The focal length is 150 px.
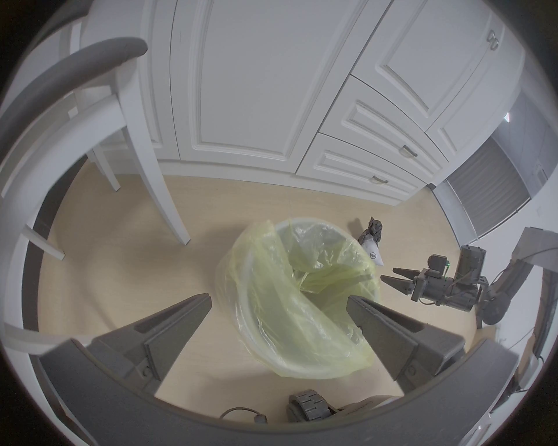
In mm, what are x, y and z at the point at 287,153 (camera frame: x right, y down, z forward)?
(28, -227, 460)

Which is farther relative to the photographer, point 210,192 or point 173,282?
point 210,192

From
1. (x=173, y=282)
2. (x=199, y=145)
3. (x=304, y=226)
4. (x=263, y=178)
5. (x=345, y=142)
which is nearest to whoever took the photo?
(x=304, y=226)

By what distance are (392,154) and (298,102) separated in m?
0.418

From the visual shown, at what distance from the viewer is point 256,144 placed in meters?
0.418

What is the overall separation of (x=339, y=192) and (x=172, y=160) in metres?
0.700

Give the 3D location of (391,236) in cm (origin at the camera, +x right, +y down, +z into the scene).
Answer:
(61.2, 6.8, 69.5)

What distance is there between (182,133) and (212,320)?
1.661 ft

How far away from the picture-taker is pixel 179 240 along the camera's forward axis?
0.369 metres

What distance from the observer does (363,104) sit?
12.17 inches

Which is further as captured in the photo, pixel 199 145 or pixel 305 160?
pixel 305 160

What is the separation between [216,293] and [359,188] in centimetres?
72.7

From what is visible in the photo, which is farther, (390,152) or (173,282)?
(390,152)

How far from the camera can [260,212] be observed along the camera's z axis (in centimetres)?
51.7

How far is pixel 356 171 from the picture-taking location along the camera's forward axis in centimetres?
54.8

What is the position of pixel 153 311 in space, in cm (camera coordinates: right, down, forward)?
(-31.4, 21.9, 27.3)

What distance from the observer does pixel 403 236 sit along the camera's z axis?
0.739 metres

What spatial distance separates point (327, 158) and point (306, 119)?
172 millimetres

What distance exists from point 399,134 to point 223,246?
68.7 cm

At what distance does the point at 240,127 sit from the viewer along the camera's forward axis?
14.18 inches

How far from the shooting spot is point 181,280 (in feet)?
1.103

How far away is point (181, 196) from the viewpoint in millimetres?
452

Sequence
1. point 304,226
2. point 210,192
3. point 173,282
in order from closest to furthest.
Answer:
point 304,226 → point 173,282 → point 210,192
